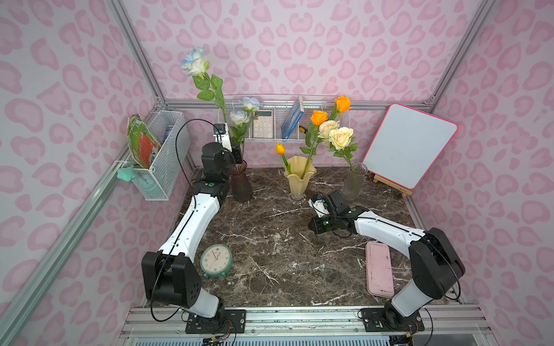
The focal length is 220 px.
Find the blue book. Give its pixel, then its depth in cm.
(291, 122), 91.3 cm
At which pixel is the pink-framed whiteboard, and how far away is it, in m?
(404, 148), 0.926 m
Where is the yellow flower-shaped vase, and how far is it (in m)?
(297, 184), 0.940 m
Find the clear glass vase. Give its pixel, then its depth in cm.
(357, 170), 100.4 cm
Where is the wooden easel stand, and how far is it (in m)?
(404, 192), 1.080 m
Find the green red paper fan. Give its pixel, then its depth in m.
(143, 145), 0.769 m
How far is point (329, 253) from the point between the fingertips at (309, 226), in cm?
14.5
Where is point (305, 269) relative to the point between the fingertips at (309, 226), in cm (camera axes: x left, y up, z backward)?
1.9, -16.7, 2.8
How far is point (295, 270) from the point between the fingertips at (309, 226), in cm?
18.4
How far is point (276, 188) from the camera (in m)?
1.138
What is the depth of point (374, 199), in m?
1.087
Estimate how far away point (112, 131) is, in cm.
71.4
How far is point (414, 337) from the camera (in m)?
0.712
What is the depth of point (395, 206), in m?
1.064
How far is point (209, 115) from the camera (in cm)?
103.2
